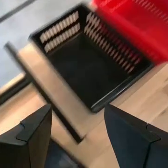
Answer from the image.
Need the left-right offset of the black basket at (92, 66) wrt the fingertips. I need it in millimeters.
Approximately 34 mm right.
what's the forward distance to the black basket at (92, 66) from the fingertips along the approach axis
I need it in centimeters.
It's 17.0 cm.
